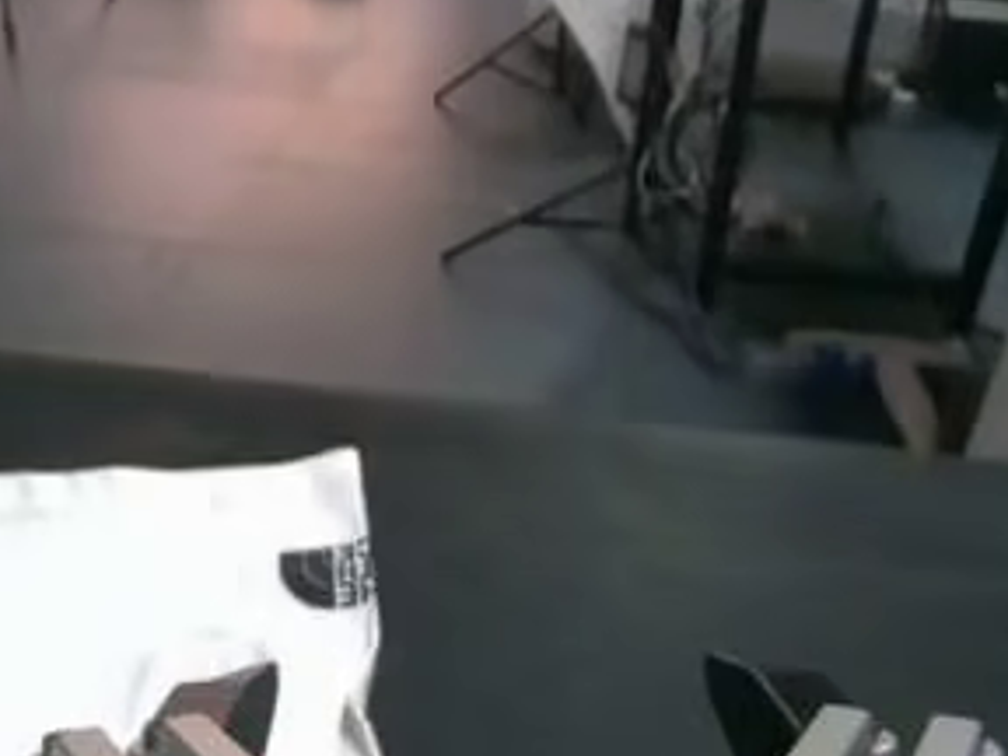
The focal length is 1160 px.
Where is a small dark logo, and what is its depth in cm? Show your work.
Location: (330, 582)
Edge pixels: (286, 585), (372, 571)
Apparent span = sqrt((372 - 286)^2 + (585 - 571)^2) = 87 px
Real span ≈ 2.5 cm
Depth = focal length * real span / apparent span = 1160 * 2.5 / 87 = 33.3 cm
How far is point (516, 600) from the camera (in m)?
0.330
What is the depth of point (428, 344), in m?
2.077
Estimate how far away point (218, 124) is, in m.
2.991
